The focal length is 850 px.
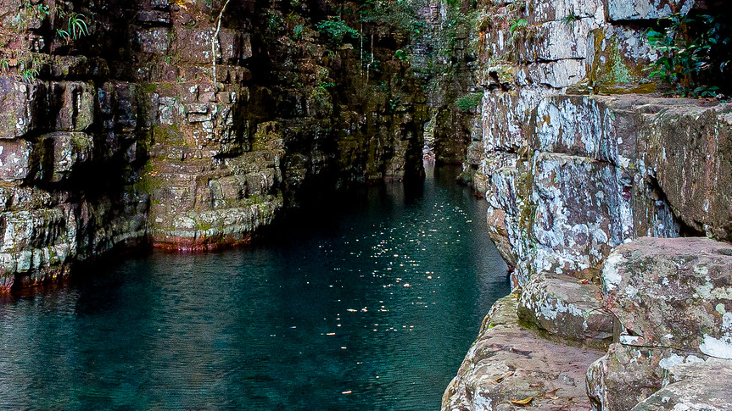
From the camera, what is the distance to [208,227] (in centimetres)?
1887

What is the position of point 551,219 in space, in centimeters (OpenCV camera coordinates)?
(168, 11, 799)

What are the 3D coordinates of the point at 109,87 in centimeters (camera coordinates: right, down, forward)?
(-549, -253, 1771)

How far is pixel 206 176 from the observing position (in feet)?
62.7

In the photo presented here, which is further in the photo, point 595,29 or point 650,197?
point 595,29

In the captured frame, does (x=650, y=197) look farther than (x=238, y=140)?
No

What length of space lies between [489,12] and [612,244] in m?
11.1

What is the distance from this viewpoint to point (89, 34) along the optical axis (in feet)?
56.2

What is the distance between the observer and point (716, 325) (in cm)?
430

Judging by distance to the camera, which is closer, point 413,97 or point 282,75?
point 282,75

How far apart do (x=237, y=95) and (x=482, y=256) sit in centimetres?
680

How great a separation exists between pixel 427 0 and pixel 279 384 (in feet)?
106

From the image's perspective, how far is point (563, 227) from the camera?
778 cm

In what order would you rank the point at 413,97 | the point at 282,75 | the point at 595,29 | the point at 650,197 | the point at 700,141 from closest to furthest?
the point at 700,141, the point at 650,197, the point at 595,29, the point at 282,75, the point at 413,97

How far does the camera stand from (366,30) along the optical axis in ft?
100

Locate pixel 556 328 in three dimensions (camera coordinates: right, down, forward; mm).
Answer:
(1318, 839, 6205)

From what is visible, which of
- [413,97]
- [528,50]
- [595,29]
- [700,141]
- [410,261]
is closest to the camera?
[700,141]

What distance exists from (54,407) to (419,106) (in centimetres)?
2581

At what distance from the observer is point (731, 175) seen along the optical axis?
4773 mm

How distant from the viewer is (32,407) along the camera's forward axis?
379 inches

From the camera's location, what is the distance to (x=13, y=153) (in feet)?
48.7

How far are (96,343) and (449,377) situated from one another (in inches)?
194

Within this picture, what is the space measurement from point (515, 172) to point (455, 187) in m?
21.2
